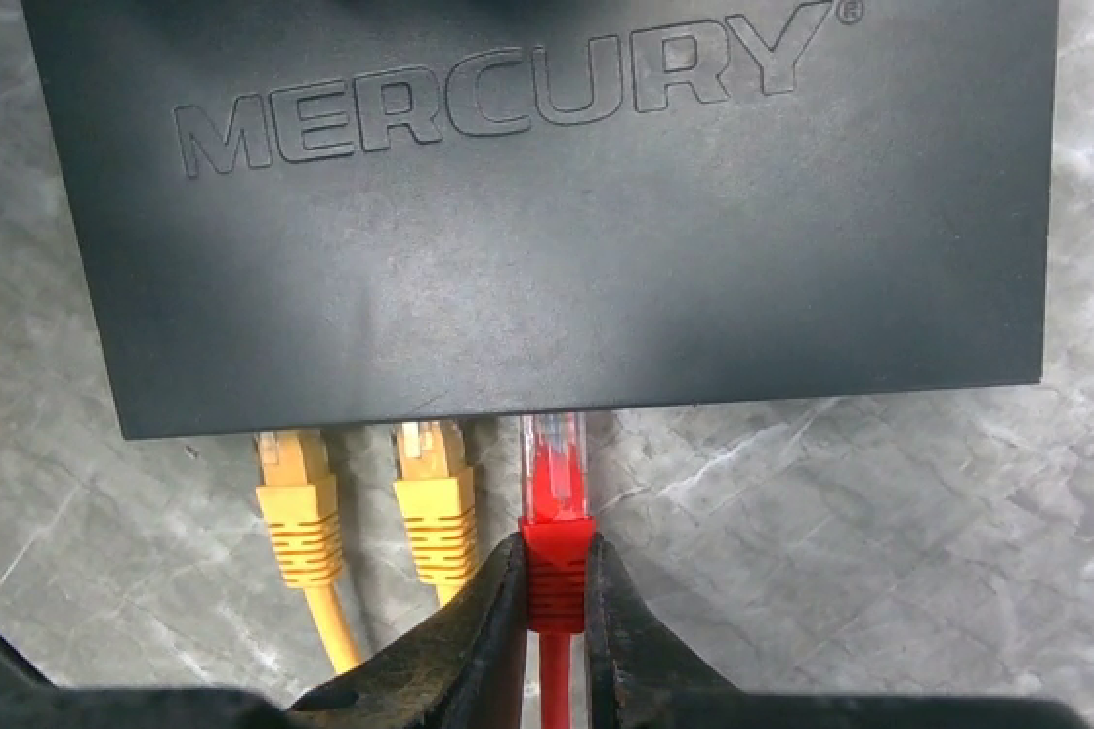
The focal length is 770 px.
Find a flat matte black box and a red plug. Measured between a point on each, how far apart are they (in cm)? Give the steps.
Flat matte black box: pixel (569, 217), depth ≈ 11.9 cm
Red plug: pixel (559, 513), depth ≈ 14.0 cm
Offset across the image ≈ 4.7 cm
Depth offset = 14.0 − 11.9 = 2.1 cm
Distance = √(offset across the image² + depth offset²) = √(4.7² + 2.1²) = 5.1 cm
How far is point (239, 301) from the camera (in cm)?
13.1
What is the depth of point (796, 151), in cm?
11.0
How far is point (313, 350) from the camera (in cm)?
13.1
